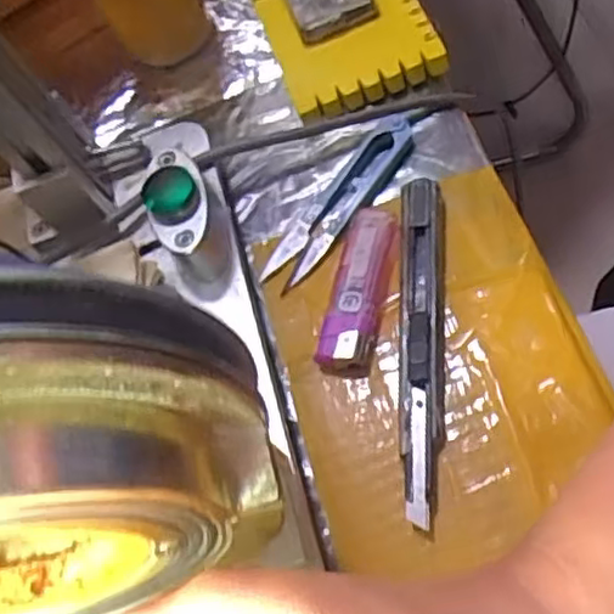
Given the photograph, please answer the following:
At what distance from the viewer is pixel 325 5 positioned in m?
0.426

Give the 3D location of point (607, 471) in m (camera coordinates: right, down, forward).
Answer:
(0.080, 0.044, 0.196)

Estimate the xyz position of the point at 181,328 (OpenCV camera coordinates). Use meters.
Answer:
(-0.026, 0.005, 0.171)

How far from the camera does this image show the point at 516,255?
344 mm

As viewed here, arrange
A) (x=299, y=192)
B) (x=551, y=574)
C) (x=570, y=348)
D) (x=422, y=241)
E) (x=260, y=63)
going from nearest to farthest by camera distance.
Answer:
(x=551, y=574) → (x=570, y=348) → (x=422, y=241) → (x=299, y=192) → (x=260, y=63)

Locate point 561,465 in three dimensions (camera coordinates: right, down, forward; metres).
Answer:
(0.099, 0.062, 0.289)

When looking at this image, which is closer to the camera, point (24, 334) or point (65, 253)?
point (24, 334)

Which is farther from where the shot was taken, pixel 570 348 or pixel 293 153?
pixel 293 153

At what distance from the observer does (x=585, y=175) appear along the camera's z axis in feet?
4.219

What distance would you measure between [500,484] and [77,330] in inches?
7.58

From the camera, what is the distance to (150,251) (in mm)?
379

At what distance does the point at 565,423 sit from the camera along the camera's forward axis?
295 mm

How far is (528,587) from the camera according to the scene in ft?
0.565

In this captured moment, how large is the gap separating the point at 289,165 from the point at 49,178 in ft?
0.367

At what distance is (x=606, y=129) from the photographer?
1264mm

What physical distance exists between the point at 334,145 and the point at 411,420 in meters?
0.162

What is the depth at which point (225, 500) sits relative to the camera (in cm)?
18.1

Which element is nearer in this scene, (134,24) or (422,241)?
(422,241)

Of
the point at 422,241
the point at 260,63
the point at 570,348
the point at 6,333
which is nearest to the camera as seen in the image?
the point at 6,333

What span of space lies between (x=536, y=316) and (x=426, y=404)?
0.203ft

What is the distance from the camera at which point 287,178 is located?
400mm

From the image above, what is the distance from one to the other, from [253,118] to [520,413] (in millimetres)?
223

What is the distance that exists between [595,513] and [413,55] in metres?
0.281
